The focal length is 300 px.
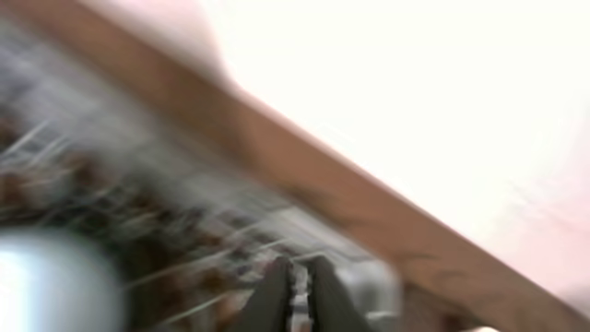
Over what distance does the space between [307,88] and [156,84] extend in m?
0.169

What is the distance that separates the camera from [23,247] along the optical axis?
0.704 ft

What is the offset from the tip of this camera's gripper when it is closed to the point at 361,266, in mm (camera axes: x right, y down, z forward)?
(61, 59, 182)

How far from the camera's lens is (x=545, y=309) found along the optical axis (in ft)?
2.029

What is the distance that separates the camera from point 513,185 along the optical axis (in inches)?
15.70

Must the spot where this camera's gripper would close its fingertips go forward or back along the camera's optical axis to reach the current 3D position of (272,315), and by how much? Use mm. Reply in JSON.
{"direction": "back", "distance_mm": 22}

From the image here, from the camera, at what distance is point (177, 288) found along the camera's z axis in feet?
0.859

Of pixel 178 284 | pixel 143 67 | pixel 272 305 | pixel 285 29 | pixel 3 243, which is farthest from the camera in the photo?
pixel 143 67

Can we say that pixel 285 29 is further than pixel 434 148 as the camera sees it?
No

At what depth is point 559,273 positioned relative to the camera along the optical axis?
570 mm

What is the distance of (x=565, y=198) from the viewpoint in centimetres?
39.4

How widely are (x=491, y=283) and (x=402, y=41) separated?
0.502 m

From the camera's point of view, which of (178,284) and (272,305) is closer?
(272,305)

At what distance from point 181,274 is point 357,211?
0.251 metres

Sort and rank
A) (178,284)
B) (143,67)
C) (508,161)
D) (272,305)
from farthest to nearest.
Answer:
(508,161)
(143,67)
(178,284)
(272,305)

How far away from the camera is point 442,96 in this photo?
0.312m

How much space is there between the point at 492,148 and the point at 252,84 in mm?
297

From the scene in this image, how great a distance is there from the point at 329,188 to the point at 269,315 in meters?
0.349

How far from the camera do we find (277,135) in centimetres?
39.8

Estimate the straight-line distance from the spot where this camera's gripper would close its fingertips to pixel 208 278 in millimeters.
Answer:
213

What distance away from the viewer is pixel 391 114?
0.349 meters

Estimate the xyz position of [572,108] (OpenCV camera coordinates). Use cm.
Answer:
(26.7, -5.7, 28.8)

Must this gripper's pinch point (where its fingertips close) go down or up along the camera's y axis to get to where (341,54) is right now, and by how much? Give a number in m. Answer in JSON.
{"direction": "up", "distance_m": 0.146}

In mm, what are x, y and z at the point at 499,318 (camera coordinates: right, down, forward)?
(357, 269, 524)

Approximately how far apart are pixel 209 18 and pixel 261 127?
0.453ft

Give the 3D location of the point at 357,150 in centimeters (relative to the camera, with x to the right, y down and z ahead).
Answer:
(8.3, -2.2, 41.8)
